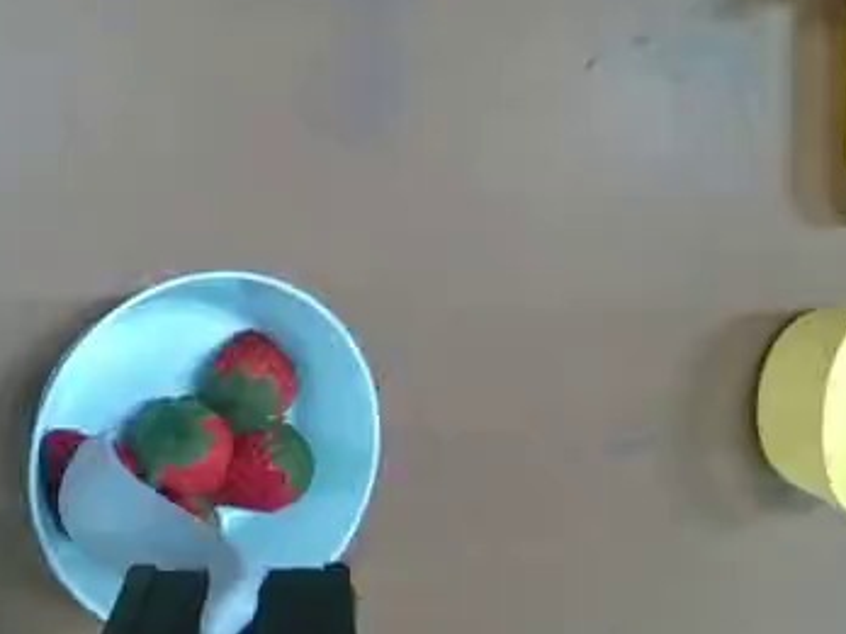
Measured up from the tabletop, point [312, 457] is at 33 mm.
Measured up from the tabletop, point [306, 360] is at 30 mm.
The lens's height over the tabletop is 314 mm.
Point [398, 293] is 0 mm above the tabletop.
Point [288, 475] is 37 mm above the tabletop.
